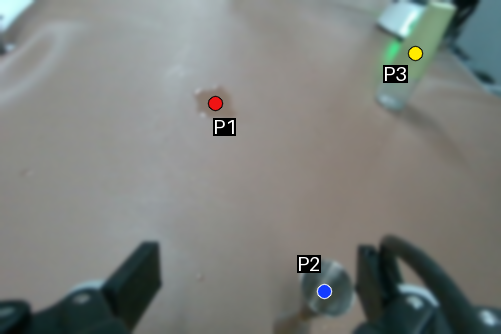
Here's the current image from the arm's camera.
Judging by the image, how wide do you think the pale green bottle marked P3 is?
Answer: Approximately 69mm
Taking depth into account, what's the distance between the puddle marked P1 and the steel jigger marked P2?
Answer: Approximately 409mm
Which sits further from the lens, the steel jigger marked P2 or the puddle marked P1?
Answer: The puddle
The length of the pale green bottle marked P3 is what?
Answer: Approximately 240mm
